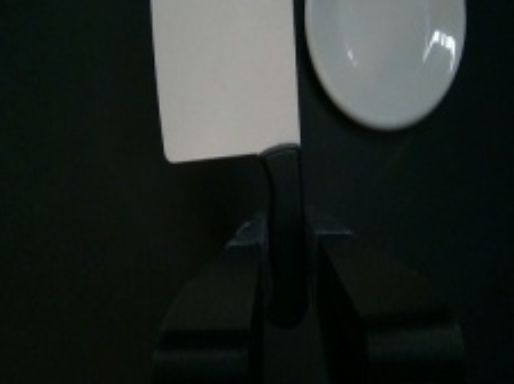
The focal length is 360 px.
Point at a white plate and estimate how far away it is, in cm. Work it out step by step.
Position in the image: (390, 14)
Edges: (305, 17), (465, 17)
Span in the image = 465 - 305 = 160 px
Real span ≈ 9.8 cm
Depth = focal length * real span / span in the image = 360 * 9.8 / 160 = 22.1 cm
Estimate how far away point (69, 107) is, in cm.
20.6
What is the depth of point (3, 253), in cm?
20.1
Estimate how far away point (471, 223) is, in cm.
21.8
